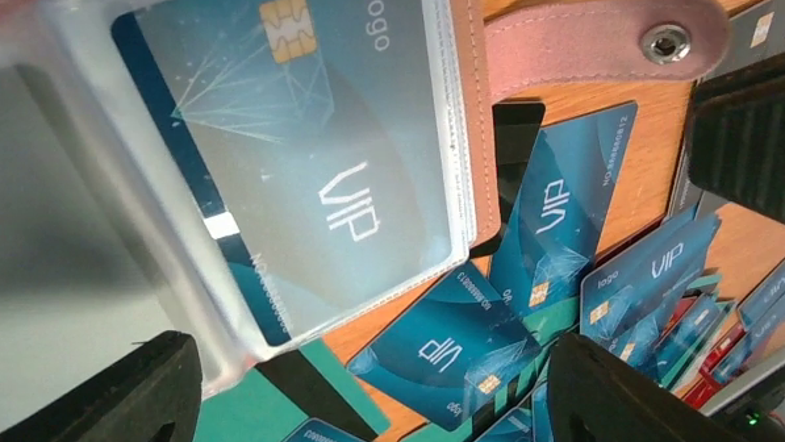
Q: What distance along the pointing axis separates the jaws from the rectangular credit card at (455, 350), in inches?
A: 3 in more.
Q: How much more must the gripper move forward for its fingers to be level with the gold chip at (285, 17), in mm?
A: About 21 mm along the axis.
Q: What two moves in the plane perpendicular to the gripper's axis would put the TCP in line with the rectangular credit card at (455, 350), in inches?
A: It's 1 in right and 3 in down.
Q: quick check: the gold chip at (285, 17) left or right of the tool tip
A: The gold chip at (285, 17)? left.
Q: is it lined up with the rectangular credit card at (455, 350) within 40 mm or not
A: no
